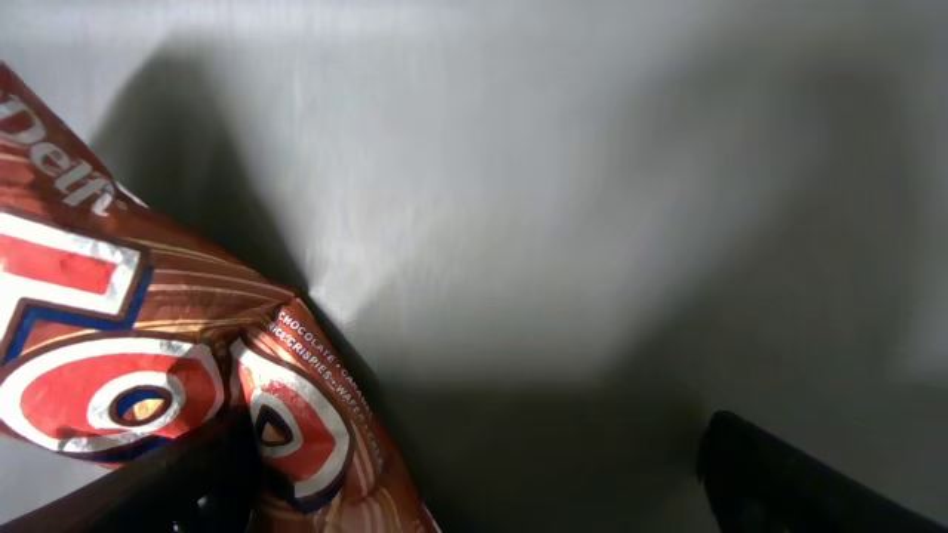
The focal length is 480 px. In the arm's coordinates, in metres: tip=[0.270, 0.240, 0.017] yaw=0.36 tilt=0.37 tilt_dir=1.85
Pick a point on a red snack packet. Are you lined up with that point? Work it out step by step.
Red snack packet: at (153, 335)
Spot straight below the gripper: (472, 437)
Error right in the image ≈ -0.052 m
Error up in the image ≈ 0.024 m
Image right, in the arm's axes = (cos(yaw), sin(yaw)) = (cos(0.36), sin(0.36)) = (0.936, 0.352)
Image up, in the arm's axes = (-sin(yaw), cos(yaw)) = (-0.352, 0.936)
Move = error right × image right + error up × image up = -0.052 × (0.936, 0.352) + 0.024 × (-0.352, 0.936) = (-0.057, 0.004) m
New position = tip + move = (0.270, 0.240) + (-0.057, 0.004) = (0.213, 0.244) m
Length of the move = √((-0.057)² + 0.004²) = 0.057 m
Lined up (within 0.02 m)? 0.057 ≥ 0.02, so no
